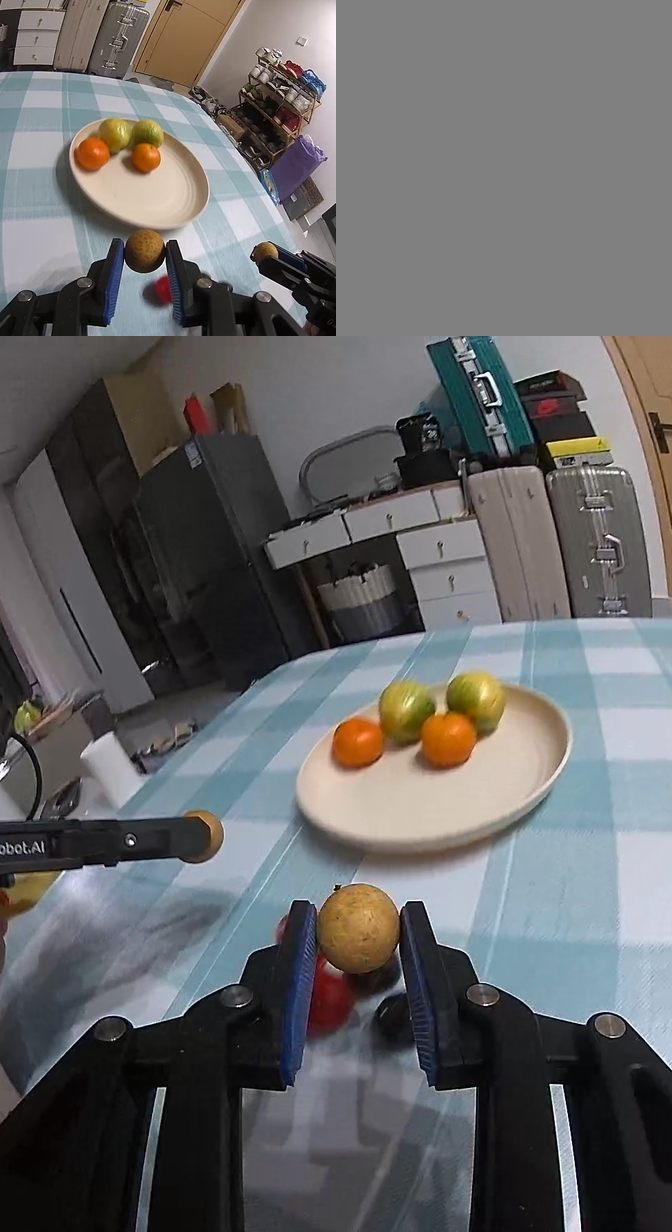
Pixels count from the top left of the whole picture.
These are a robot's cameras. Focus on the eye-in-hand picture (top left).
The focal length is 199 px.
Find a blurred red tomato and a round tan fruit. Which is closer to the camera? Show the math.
Blurred red tomato: pixel (161, 289), depth ≈ 16.5 cm
Round tan fruit: pixel (144, 254), depth ≈ 11.2 cm
Depths: 11.2 < 16.5
Closer to the camera: round tan fruit
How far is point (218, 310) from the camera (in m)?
0.061
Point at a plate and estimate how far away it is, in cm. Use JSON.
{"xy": [176, 213], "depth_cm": 24.6}
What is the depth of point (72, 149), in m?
0.217
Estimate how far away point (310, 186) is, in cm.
118.7
